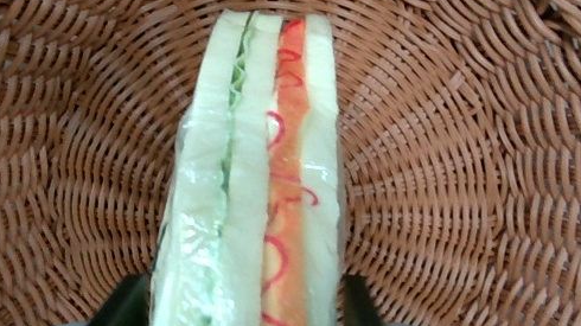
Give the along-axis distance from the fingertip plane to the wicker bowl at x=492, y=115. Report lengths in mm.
About 58 millimetres.
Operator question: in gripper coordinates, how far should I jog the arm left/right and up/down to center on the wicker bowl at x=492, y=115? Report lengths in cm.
Go 11.0 centimetres to the right and 5.7 centimetres up.
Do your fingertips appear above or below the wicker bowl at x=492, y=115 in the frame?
In the frame, the fingertips are below the wicker bowl at x=492, y=115.
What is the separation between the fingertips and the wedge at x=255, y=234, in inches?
Estimated at 1.7 inches.
